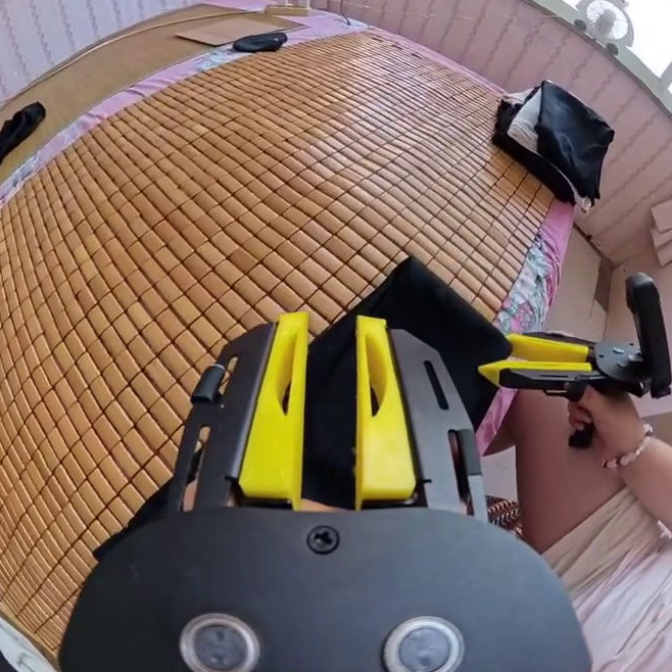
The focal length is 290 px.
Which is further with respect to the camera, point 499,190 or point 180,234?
point 499,190

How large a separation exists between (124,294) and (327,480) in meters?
0.414

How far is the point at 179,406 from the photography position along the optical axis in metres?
0.352

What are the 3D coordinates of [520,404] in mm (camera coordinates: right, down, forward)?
(353, 137, 480)

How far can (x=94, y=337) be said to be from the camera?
0.360 meters

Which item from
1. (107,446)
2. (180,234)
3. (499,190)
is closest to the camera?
(107,446)

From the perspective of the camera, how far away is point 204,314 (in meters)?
0.402

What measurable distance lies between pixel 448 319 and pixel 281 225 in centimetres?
31.2

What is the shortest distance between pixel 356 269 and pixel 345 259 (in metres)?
0.024

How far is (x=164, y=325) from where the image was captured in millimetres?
386

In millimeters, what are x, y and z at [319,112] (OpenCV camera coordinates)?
(-42, -551, 579)

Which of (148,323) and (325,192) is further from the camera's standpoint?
(325,192)

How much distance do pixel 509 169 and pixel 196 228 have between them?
2.565 ft

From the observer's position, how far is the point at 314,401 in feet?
1.167

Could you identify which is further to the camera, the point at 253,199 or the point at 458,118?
the point at 458,118

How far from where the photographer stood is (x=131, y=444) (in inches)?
12.77

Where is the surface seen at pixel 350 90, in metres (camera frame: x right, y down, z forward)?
(0.043, -0.701, 0.637)

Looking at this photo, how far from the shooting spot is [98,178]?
0.445m

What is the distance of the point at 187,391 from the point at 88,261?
0.320 metres

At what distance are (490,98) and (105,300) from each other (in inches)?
53.31

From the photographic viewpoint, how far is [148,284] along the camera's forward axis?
15.78 inches

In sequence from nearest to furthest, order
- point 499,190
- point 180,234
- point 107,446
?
point 107,446 → point 180,234 → point 499,190

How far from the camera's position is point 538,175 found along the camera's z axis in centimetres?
61.2
